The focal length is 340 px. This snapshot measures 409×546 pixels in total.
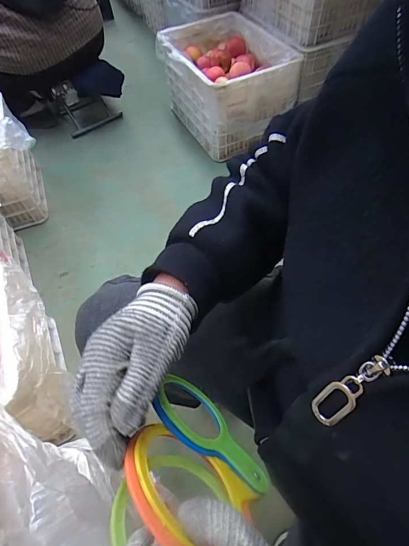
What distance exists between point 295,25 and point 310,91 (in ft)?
0.69

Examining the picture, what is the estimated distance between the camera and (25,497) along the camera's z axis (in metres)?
0.30

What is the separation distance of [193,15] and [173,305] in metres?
1.43

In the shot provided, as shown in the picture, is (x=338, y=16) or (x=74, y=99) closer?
(x=338, y=16)

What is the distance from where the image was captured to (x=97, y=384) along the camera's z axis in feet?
0.72

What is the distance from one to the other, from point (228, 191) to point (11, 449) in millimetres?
300

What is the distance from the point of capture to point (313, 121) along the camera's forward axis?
0.20m

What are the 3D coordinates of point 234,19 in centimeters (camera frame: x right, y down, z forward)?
(11.3, -94.3, 124.8)

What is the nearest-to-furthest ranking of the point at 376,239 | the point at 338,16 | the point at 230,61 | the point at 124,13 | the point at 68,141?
the point at 376,239, the point at 338,16, the point at 230,61, the point at 68,141, the point at 124,13

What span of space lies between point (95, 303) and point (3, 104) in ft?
3.43

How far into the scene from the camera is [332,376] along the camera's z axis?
183 mm

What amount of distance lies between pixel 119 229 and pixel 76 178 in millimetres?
353

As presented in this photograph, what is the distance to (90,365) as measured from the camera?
0.23 m

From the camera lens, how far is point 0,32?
109.8cm

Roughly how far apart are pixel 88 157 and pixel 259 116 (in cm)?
69.6

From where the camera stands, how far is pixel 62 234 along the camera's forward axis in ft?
3.68

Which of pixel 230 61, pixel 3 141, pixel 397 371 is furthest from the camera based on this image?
pixel 230 61

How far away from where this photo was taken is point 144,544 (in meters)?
0.18

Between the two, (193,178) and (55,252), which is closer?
(55,252)

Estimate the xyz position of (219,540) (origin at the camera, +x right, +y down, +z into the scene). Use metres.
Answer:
(0.008, 0.145, 0.183)

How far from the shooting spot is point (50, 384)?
26.57 inches

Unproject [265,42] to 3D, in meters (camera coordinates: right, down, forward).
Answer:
(0.205, -0.772, 1.125)

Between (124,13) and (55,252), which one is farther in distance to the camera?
(124,13)
